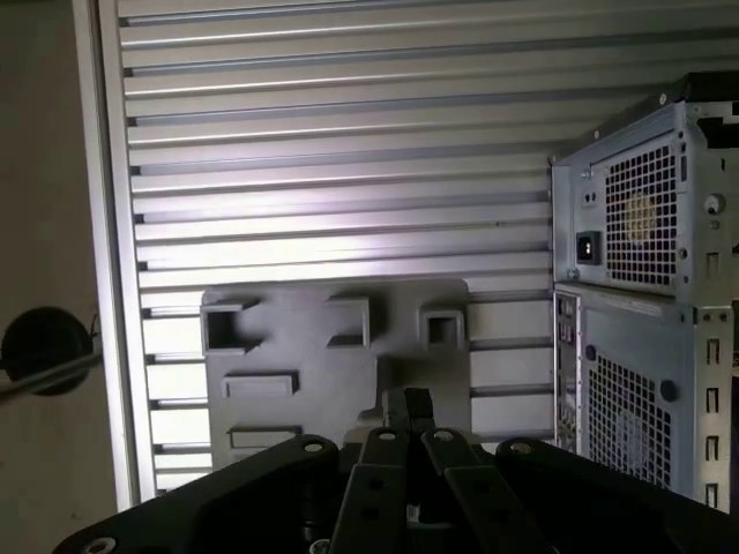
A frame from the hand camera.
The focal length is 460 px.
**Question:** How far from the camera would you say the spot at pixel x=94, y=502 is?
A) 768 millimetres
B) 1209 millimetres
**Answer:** B

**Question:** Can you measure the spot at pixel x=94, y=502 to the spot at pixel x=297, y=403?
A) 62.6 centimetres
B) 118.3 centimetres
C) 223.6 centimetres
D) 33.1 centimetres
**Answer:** B

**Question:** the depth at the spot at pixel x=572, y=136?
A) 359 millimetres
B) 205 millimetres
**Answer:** A

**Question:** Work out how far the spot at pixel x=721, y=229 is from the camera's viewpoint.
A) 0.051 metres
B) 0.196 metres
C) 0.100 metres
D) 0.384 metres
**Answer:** B

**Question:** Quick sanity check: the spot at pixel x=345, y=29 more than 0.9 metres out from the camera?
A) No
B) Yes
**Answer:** A

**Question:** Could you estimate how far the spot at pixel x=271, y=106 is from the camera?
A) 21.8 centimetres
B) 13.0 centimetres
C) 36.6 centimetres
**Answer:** C

